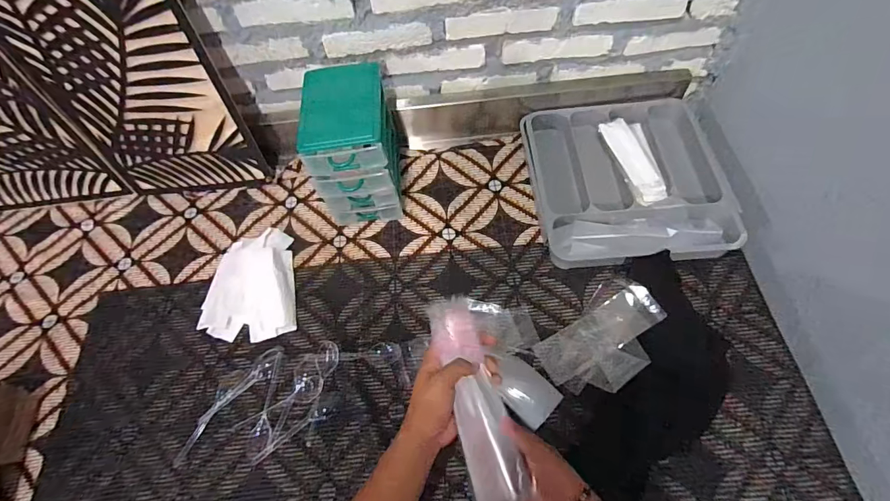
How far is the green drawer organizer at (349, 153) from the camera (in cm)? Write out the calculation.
Opposite edges: (338, 66), (355, 224)
Physical size across the view: about 29.3 cm
Size in pixels = sqrt((355 - 338)^2 + (224 - 66)^2) = 159 px
Focal length: about 410 px
Depth = focal length * physical size / size in pixels = 410 * 29.3 / 159 = 75.6 cm
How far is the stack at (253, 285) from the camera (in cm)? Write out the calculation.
Opposite edges: (269, 227), (268, 339)
Physical size across the view: about 20.0 cm
Size in pixels = sqrt((269 - 268)^2 + (339 - 227)^2) = 112 px
Depth = focal length * physical size / size in pixels = 410 * 20.0 / 112 = 73.2 cm
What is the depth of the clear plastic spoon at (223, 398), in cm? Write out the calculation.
Opposite edges: (280, 347), (174, 467)
Physical size across the view: about 25.1 cm
Size in pixels = sqrt((280 - 174)^2 + (467 - 347)^2) = 160 px
Depth = focal length * physical size / size in pixels = 410 * 25.1 / 160 = 64.3 cm
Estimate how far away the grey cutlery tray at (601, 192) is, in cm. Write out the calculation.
Opposite edges: (530, 185), (729, 185)
Physical size across the view: about 37.4 cm
Size in pixels = 729 - 530 = 199 px
Depth = focal length * physical size / size in pixels = 410 * 37.4 / 199 = 77.1 cm
